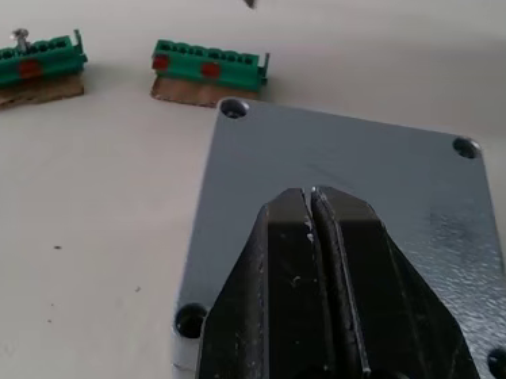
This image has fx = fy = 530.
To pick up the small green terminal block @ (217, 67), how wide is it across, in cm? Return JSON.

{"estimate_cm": 1.5}

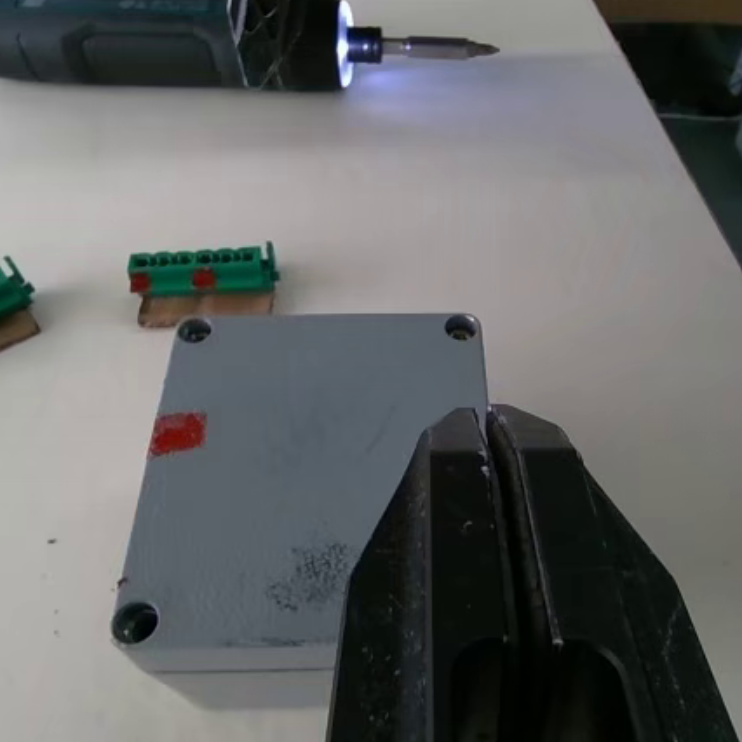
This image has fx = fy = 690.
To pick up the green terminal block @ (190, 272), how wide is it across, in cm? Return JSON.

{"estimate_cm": 1.5}

